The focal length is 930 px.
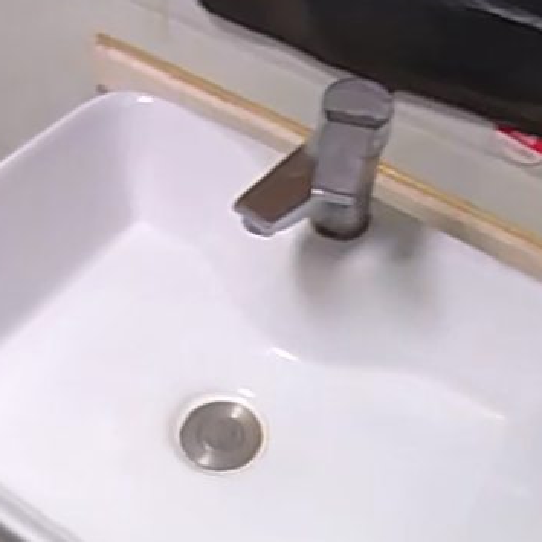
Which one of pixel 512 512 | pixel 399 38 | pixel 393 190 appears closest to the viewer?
pixel 512 512

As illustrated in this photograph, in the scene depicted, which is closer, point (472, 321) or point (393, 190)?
point (472, 321)

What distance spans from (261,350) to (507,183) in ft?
0.89

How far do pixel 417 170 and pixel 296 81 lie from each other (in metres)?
0.14

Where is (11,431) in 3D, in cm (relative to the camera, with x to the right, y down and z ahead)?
(-19.1, 11.8, 69.3)

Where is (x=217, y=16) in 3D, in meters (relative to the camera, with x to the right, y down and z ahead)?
(-0.050, -0.239, 0.866)

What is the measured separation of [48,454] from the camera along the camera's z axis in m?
0.69

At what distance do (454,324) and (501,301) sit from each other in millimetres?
41

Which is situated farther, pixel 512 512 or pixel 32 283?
pixel 32 283

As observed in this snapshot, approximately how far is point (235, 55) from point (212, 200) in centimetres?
17.6

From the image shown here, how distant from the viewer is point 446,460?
699 mm

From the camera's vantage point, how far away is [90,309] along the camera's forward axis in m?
0.77

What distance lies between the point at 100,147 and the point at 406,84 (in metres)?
0.27

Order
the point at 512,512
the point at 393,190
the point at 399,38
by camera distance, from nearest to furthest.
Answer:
1. the point at 512,512
2. the point at 399,38
3. the point at 393,190

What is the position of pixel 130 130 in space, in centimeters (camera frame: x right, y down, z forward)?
(-12.3, -12.3, 81.2)

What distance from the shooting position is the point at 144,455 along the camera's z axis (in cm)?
70.0

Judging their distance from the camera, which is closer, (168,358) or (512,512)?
(512,512)

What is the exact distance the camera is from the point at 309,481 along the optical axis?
2.288 ft

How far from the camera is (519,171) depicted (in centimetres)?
81.4

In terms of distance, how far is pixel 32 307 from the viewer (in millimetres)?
759

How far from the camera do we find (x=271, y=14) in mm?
816

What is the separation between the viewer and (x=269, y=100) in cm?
89.5

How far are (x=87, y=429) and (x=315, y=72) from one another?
366mm
